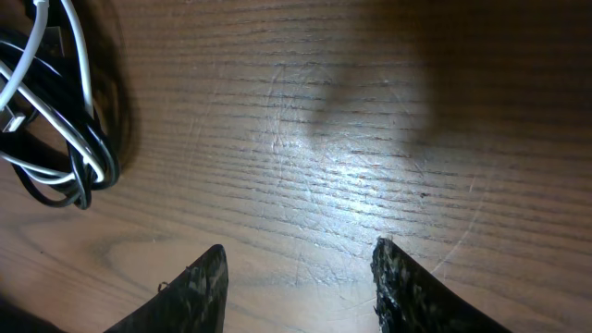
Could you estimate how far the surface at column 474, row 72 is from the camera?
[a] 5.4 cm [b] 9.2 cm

b

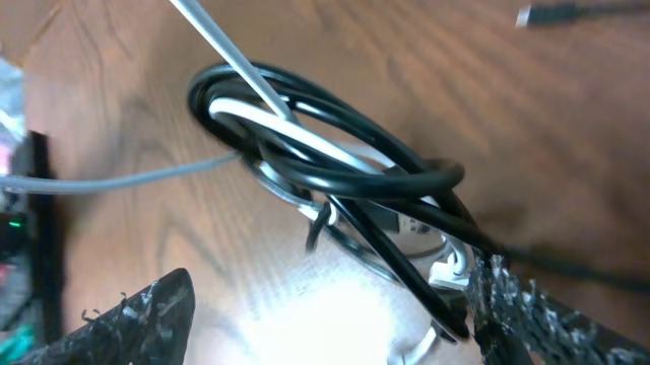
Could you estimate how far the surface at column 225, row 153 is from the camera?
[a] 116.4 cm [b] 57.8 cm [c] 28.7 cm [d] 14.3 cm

c

